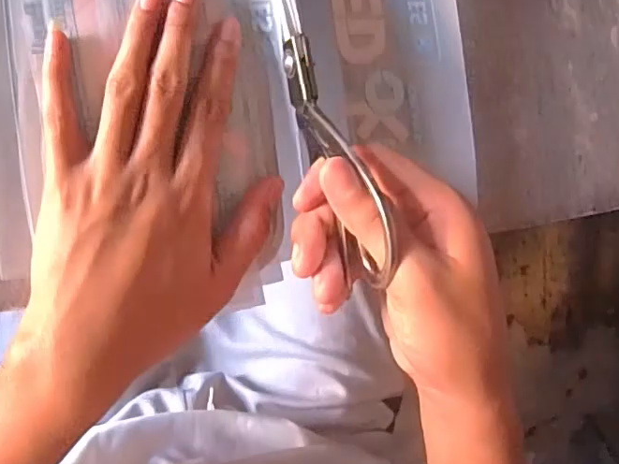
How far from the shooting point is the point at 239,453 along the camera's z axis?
0.430m

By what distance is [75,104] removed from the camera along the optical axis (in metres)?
0.264

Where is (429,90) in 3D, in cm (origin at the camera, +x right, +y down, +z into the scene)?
(7.3, -8.2, 33.1)

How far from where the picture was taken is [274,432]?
17.24 inches

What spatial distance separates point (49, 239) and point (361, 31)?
205mm

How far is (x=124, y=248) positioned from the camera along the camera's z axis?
0.827 ft

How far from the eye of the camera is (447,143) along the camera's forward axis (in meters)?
0.336

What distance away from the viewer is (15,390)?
242 millimetres

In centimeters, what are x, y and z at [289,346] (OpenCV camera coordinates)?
(-1.6, 9.9, 49.8)

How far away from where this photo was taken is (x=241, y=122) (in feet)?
0.992

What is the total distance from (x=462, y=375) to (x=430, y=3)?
0.211 metres

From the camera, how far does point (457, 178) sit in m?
0.338

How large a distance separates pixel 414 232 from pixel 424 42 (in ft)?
0.419

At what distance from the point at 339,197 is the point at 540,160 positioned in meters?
0.186

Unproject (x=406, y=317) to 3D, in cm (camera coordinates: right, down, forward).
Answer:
(4.5, 3.8, 25.8)

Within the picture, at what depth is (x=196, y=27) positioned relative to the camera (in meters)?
0.284
